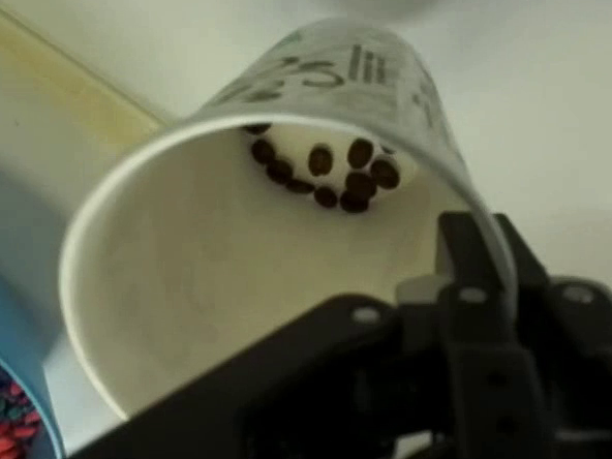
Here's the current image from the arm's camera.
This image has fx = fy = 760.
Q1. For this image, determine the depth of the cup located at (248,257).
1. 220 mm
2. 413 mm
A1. 1. 220 mm

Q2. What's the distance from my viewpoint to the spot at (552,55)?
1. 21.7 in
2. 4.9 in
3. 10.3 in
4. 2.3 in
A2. 3. 10.3 in

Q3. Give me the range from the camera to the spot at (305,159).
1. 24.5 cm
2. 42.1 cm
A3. 1. 24.5 cm

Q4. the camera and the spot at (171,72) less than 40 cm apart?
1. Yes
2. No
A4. 1. Yes

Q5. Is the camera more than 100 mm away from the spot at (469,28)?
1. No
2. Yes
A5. 2. Yes

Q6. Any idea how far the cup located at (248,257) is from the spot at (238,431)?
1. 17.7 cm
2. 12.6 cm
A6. 2. 12.6 cm

